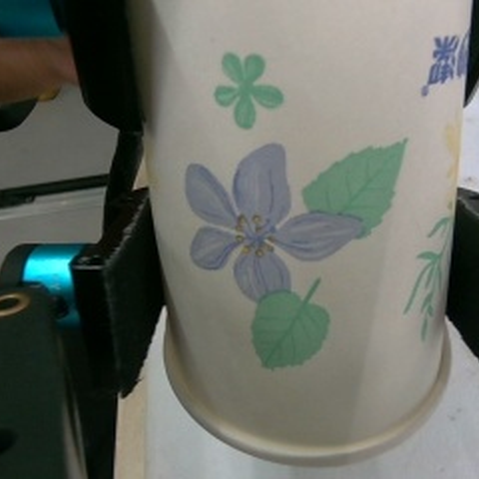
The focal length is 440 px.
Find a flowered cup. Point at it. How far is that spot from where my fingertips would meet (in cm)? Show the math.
Where the fingertips would meet: pixel (297, 264), depth: about 11.2 cm
Flowered cup: pixel (302, 92), depth: about 6.4 cm
Ahead = object depth - fingertip depth = 6.4 - 11.2 = -4.8 cm
Right of the fingertips: about -0.3 cm
Down from the fingertips: about -2.8 cm
Total distance = sqrt(ahead^2 + right^2 + down^2) = sqrt((-4.8)^2 + (-0.3)^2 + (-2.8)^2) = 5.6 cm
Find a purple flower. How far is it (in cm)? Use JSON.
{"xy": [244, 216], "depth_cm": 7.3}
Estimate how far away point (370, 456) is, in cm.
9.0
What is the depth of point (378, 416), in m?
0.088
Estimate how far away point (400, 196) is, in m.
0.073
